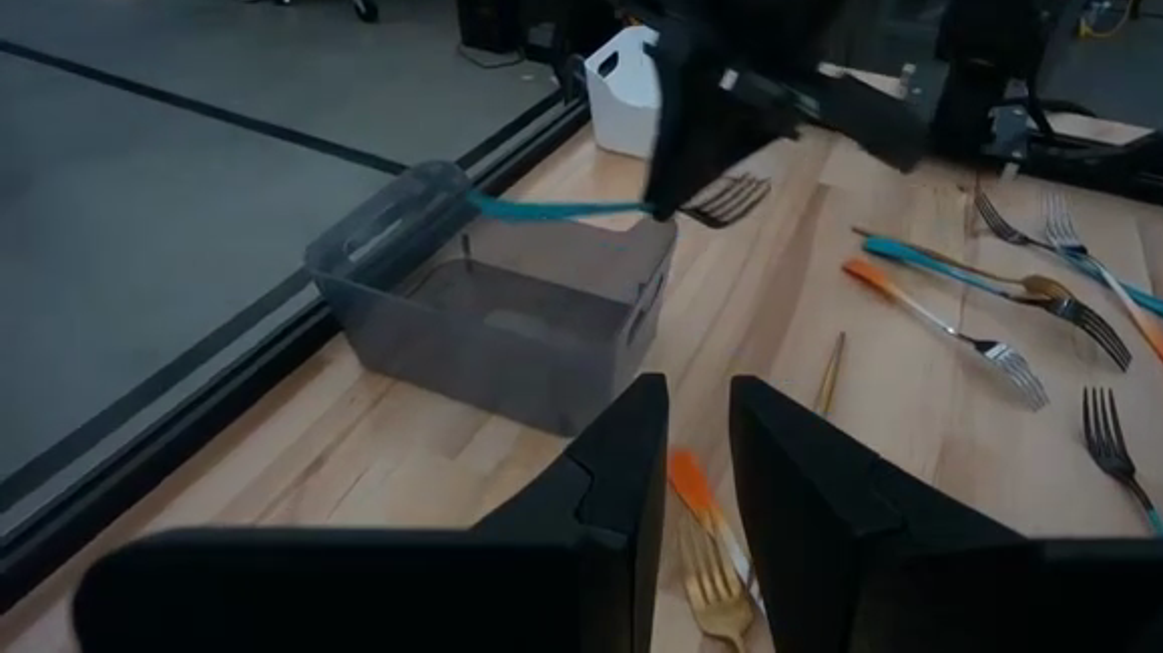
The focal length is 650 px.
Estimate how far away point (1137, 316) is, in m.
0.48
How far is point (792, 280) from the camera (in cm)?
50.2
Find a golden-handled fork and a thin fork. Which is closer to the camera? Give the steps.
Golden-handled fork: at (716, 593), depth ≈ 31.3 cm
Thin fork: at (1059, 232), depth ≈ 56.3 cm
Depths: 31.3 < 56.3
Closer to the camera: golden-handled fork
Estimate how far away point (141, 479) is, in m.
0.34
